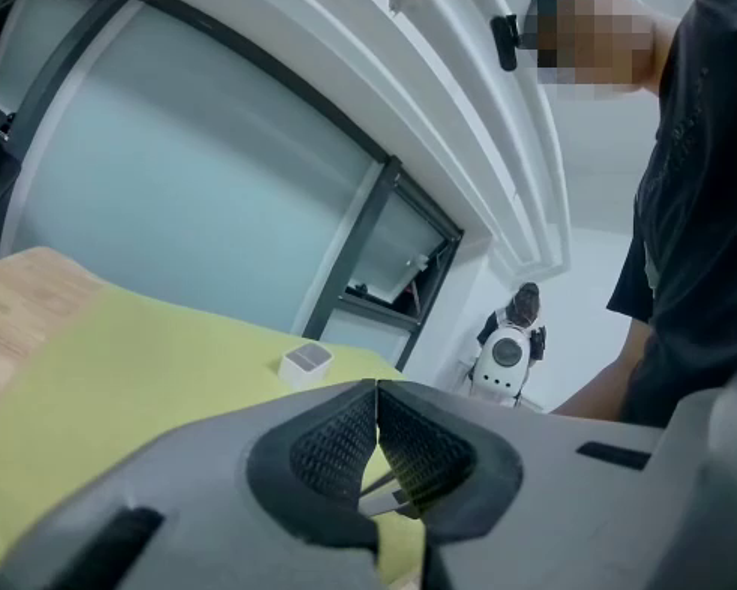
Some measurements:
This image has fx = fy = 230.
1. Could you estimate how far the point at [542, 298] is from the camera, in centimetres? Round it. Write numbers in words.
one hundred ninety-seven centimetres
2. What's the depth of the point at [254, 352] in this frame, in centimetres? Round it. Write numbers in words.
sixty-one centimetres
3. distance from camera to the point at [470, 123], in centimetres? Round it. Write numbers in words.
ninety centimetres
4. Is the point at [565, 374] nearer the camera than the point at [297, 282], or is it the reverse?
the point at [297, 282]
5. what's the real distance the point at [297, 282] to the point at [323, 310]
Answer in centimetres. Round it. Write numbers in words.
twenty centimetres
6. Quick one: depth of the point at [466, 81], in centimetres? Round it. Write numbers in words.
sixty-five centimetres
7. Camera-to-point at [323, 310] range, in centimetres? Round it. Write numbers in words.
one hundred twenty-three centimetres
